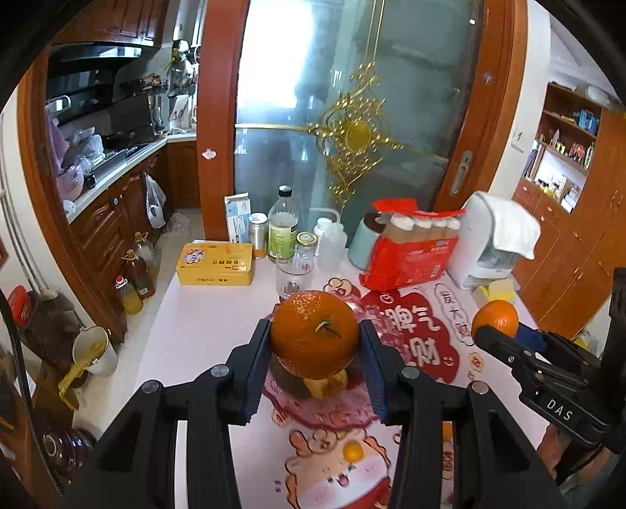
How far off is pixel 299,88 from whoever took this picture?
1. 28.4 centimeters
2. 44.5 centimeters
2.
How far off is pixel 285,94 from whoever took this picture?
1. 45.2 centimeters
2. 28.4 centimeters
1.
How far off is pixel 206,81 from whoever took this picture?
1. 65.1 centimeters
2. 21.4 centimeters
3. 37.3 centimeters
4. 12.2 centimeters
3.
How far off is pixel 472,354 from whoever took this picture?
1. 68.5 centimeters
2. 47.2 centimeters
2.
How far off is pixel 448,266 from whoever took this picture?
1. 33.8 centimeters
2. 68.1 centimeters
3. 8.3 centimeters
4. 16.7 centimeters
2.
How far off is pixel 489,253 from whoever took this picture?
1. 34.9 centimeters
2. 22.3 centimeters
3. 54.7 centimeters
3.
